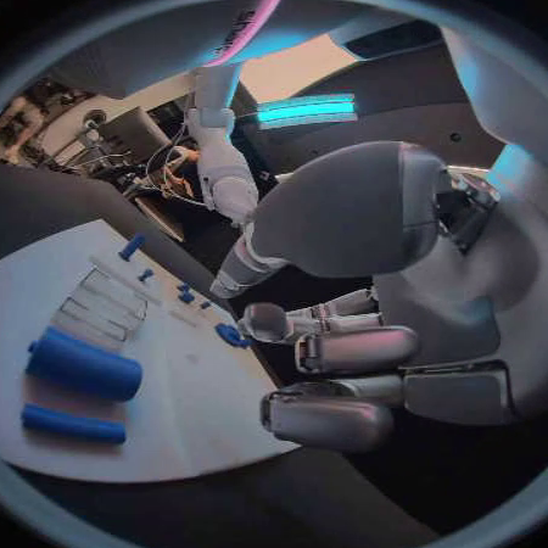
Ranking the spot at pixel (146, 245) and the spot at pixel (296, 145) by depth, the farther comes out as the spot at pixel (296, 145).
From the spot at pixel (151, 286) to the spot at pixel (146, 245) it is nineteen centimetres.
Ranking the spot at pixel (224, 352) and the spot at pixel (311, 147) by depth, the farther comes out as the spot at pixel (311, 147).
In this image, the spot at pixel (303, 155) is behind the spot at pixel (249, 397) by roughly two hundred seven centimetres.
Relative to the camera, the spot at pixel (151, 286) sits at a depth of twenty-five centimetres.
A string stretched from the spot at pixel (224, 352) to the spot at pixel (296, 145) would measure two hundred ninety-one centimetres.
